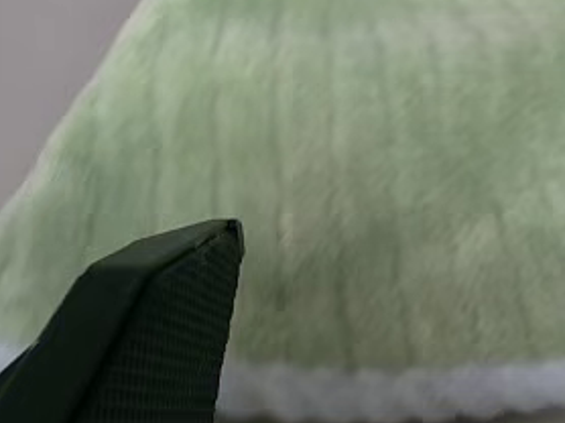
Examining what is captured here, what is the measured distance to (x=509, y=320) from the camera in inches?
5.53

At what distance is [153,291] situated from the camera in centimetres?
7.9

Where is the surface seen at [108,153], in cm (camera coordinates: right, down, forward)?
(-3.2, -1.1, 16.0)

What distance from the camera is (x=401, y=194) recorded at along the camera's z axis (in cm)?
15.4

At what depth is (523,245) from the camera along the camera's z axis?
14.8 cm

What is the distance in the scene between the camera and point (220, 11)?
18.0 cm

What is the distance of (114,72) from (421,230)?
7.1cm

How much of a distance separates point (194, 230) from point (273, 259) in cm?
4.5

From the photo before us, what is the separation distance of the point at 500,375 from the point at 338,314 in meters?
0.030

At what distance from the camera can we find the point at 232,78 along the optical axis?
0.168 m

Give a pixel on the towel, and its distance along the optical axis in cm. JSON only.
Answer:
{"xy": [484, 118], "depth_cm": 16.2}

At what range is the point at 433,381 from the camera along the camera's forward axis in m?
0.137

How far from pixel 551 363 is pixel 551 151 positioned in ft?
0.150

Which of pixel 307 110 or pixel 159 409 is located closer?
pixel 159 409

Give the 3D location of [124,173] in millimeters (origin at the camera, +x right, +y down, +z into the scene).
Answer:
(-29, -7, 158)

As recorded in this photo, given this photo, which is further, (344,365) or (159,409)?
(344,365)

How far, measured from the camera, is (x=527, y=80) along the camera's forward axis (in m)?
0.168
